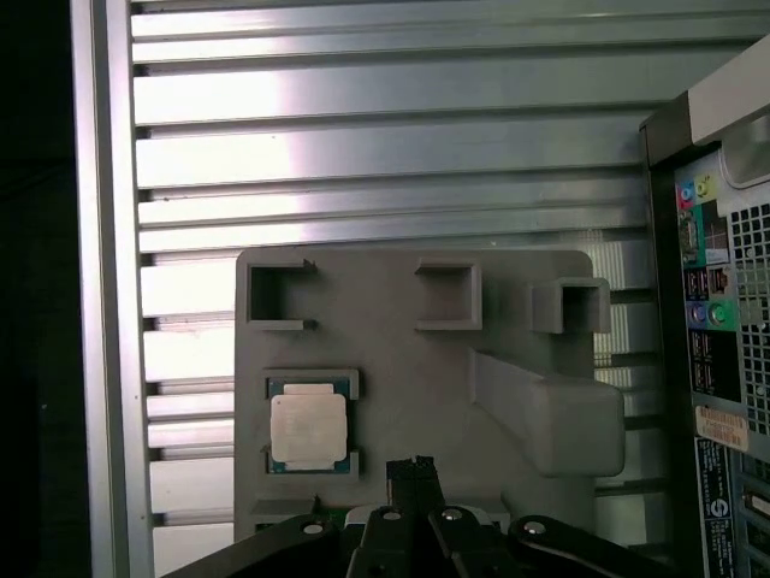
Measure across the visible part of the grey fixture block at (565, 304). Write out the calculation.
Actual size ≈ 4.7 cm
Opposite edges: (528, 306), (609, 303)
Size in pixels = √((609 − 528)² + (306 − 303)²) = 81 px
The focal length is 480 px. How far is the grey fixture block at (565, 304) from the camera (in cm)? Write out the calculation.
Depth = focal length × actual size ÷ size in pixels = 480 × 4.7 ÷ 81 = 27.9 cm
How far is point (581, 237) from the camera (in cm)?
30.0
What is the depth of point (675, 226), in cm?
28.2
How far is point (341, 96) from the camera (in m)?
0.299
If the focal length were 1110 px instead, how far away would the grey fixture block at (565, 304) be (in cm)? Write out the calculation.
Depth = focal length × actual size ÷ size in pixels = 1110 × 4.7 ÷ 81 = 64.4 cm
